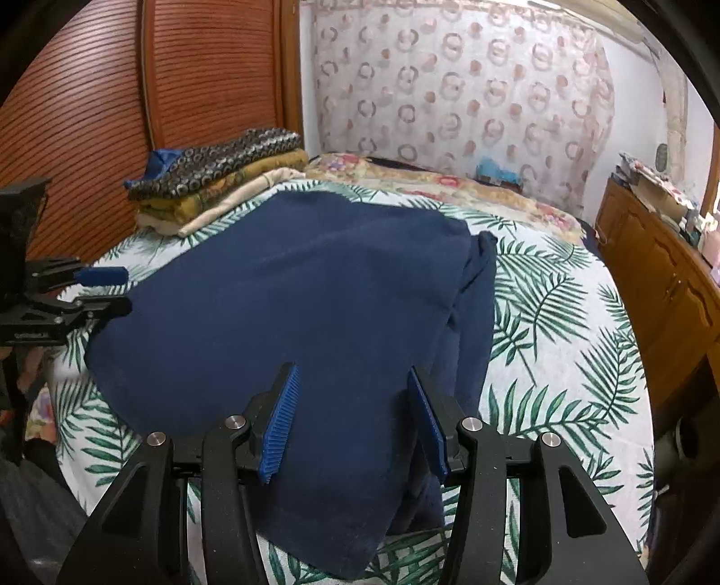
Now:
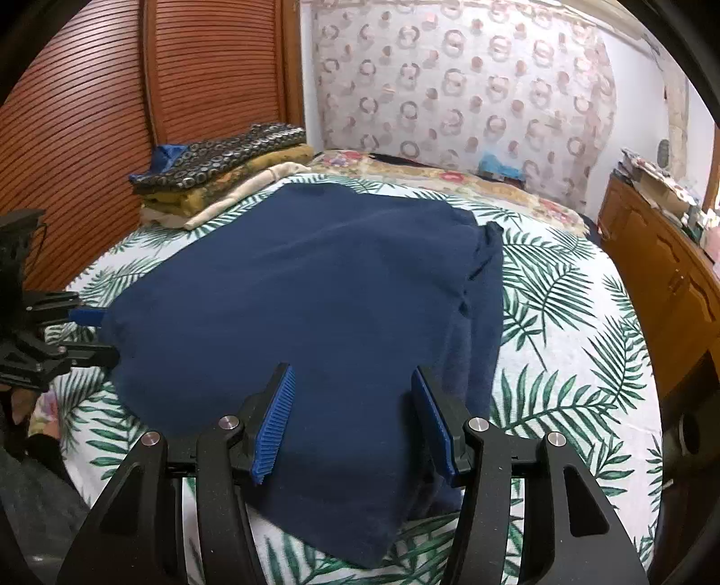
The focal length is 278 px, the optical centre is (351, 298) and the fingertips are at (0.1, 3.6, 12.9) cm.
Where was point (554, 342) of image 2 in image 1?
[545, 356]
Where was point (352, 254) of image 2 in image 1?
[345, 263]
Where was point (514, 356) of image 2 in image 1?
[503, 371]
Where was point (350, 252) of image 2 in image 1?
[343, 262]
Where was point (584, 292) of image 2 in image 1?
[578, 303]
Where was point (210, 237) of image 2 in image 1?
[203, 245]
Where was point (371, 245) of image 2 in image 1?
[364, 255]
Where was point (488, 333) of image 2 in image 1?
[477, 347]
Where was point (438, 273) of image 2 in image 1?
[428, 288]
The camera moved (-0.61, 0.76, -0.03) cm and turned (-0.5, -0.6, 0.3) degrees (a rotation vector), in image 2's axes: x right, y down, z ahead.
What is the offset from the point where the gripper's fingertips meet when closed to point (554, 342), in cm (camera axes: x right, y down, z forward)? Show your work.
In image 1: (545, 356)
Lens distortion: too large to triangulate
Estimated depth ≈ 16.1 cm
Right of the camera ≈ 14.7 cm
Down from the camera ≈ 3.2 cm
Offset = (right, down, depth) - fingertips = (14.7, 3.2, 16.1) - (0.1, 3.6, 12.9) = (14.6, -0.4, 3.2) cm
If I closed now, would that point be between the fingertips? no
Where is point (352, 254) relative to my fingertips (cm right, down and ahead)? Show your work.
In image 1: (345, 263)
Lens distortion: small
With the camera's turn undone = (345, 263) rotated by (0.5, 0.6, -0.3) degrees = (348, 261)
Shift in y = 261 - 254 = 7 px, too small to triangulate
Estimated depth ≈ 20.6 cm
Right of the camera = (x - centre x) × depth / focal length = (352 - 351) × 20.6 / 278 = 0.1 cm
Down from the camera = (y - centre y) × depth / focal length = (254 - 298) × 20.6 / 278 = -3.3 cm
Offset = (right, down, depth) - fingertips = (0.1, -3.3, 20.6) - (0.1, 3.6, 12.9) = (0.0, -6.9, 7.7) cm
If I closed now, would that point be between the fingertips? no
